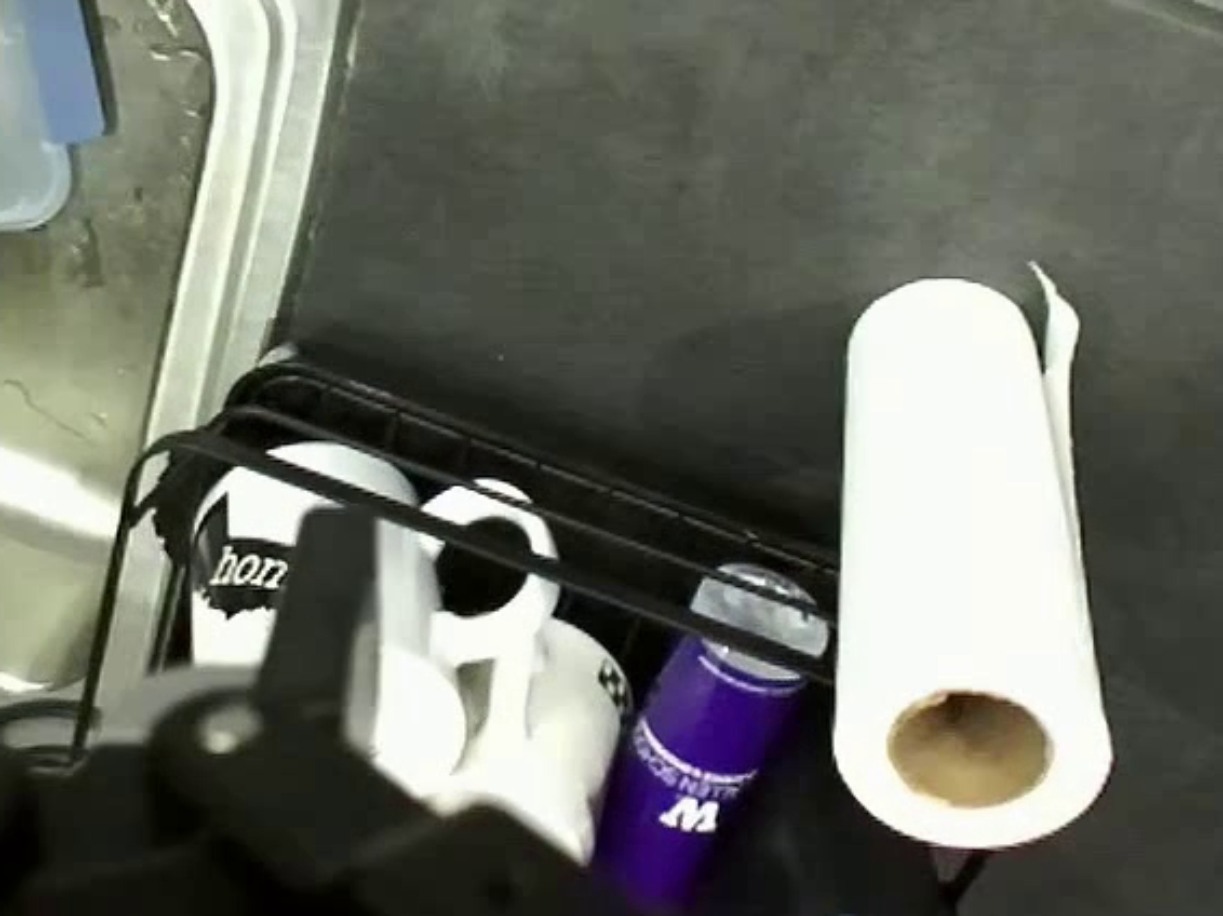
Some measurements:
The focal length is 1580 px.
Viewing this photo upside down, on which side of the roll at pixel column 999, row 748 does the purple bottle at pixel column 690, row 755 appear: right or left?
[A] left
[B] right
[B]
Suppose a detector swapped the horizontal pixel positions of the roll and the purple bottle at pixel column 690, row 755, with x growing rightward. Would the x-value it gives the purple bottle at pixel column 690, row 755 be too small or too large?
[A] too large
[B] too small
[A]
